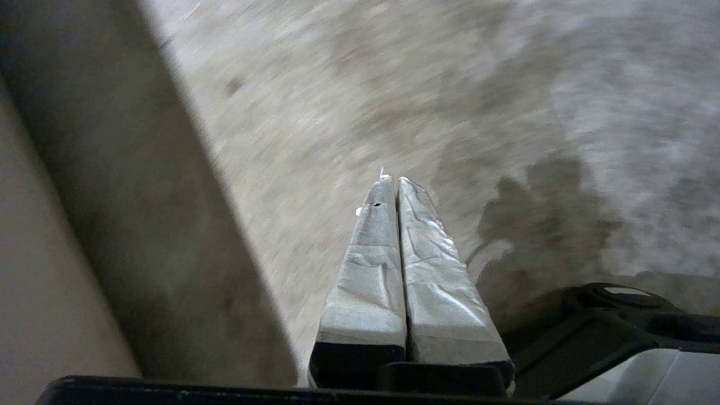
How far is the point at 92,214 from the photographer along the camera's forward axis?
0.551 metres

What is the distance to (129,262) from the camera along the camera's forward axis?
0.561 meters

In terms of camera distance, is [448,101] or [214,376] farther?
[214,376]

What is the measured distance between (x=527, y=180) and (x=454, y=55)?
0.207m

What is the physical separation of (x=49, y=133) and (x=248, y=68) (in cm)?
31.3

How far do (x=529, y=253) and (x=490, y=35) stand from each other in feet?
1.052

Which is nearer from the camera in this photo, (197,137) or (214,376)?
(197,137)

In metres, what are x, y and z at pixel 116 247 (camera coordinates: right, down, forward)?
(-0.374, 0.059, 0.558)

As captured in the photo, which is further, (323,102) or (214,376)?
(214,376)

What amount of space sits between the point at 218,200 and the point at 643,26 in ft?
2.129

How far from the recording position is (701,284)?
0.544m

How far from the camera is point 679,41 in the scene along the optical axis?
1.624 ft

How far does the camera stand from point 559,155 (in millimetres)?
522

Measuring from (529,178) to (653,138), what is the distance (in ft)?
0.602

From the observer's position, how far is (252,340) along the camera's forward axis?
57.3 cm

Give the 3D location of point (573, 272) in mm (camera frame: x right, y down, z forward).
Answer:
(327, 95, 547)

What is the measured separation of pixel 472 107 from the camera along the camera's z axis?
51.5 cm

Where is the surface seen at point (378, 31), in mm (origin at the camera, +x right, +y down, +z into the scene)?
(28, -249, 504)

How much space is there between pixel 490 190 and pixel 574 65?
0.680 ft

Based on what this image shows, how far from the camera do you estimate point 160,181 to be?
541 mm

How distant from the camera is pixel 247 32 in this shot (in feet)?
1.666
